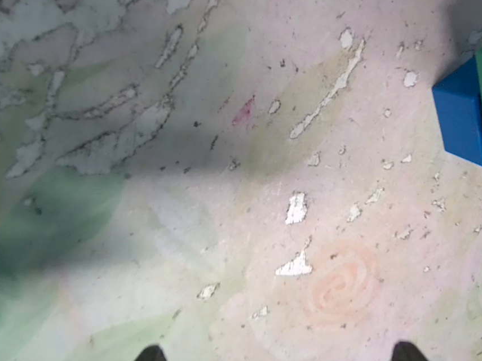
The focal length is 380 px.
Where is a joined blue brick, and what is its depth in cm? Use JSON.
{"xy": [457, 94], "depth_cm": 14.2}
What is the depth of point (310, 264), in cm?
15.0
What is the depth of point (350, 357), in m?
0.178
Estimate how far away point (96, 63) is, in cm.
9.7
